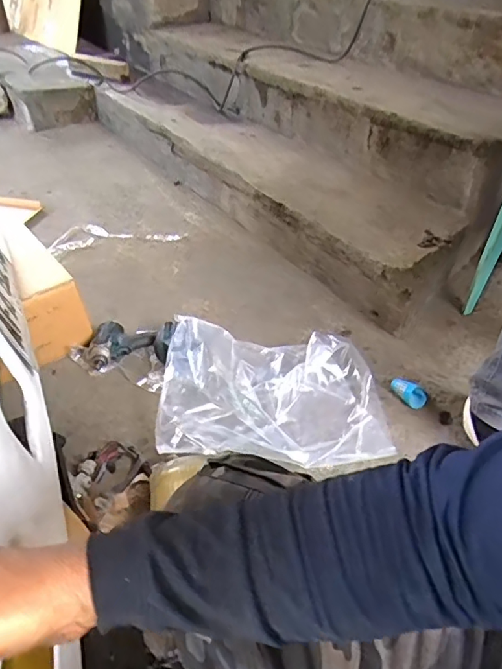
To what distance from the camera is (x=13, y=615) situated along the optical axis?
281mm

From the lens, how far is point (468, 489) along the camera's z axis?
12.14 inches

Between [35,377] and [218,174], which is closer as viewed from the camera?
[35,377]

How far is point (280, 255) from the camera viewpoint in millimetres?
1618

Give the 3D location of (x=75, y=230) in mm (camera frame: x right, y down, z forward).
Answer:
(-598, -355, 1751)

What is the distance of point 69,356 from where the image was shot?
49.56 inches

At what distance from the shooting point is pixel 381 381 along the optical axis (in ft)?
3.875

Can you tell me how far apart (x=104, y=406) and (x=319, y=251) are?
71.3cm

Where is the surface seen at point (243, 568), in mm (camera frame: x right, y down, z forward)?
(-5, 144, 316)

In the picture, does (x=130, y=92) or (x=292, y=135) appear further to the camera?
(x=130, y=92)

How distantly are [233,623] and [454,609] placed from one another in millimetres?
138

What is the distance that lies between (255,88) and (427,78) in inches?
25.93

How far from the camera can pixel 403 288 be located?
125.4 centimetres

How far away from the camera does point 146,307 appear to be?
4.654 ft

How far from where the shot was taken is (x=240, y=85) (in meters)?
2.096

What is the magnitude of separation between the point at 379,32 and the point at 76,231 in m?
1.286

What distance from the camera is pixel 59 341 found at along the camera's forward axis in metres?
1.236

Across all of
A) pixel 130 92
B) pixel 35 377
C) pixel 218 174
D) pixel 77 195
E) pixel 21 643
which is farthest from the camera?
pixel 130 92

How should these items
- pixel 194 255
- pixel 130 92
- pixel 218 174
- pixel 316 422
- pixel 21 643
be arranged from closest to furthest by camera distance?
1. pixel 21 643
2. pixel 316 422
3. pixel 194 255
4. pixel 218 174
5. pixel 130 92

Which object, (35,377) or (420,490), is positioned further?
(35,377)

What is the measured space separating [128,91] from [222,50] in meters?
0.520

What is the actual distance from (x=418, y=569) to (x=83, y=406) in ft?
3.176

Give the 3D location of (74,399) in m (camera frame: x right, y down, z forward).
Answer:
(-0.401, 0.147, 1.170)
